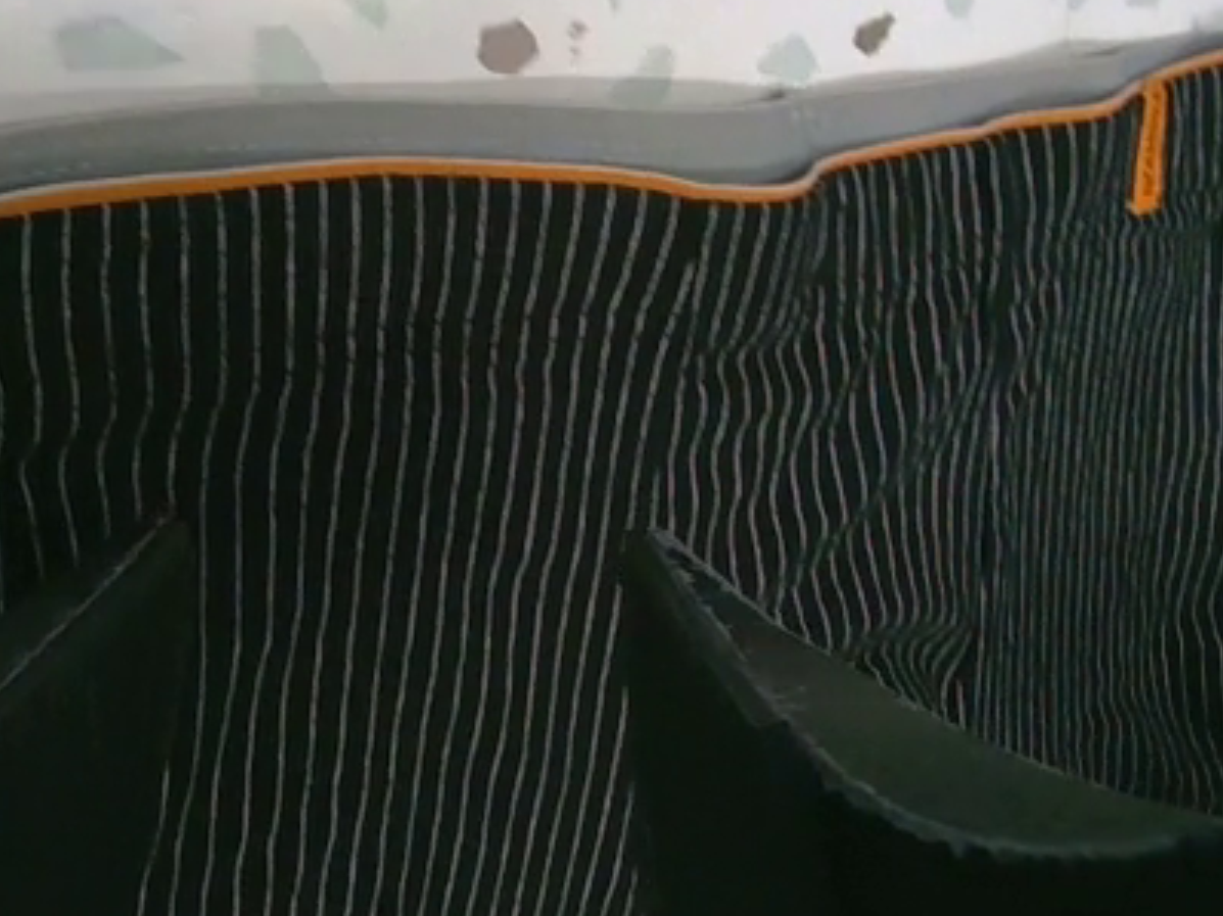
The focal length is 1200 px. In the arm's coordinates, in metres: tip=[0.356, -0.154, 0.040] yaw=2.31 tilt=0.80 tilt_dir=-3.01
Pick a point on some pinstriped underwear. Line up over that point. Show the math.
Pinstriped underwear: at (911, 344)
Going straight down, the gripper lands at: (319, 493)
Gap right in the image ≈ 0.126 m
Gap up in the image ≈ 0.009 m
Image right, in the arm's axes = (cos(yaw), sin(yaw)) = (cos(2.31), sin(2.31)) = (-0.674, 0.739)
Image up, in the arm's axes = (-sin(yaw), cos(yaw)) = (-0.739, -0.674)
Move = gap right × image right + gap up × image up = 0.126 × (-0.674, 0.739) + 0.009 × (-0.739, -0.674) = (-0.092, 0.087) m
New position = tip + move = (0.356, -0.154) + (-0.092, 0.087) = (0.264, -0.067) m
Distance to move = √((-0.092)² + 0.087²) = 0.127 m
Lined up already (within 0.02 m)? 0.127 ≥ 0.02, so no
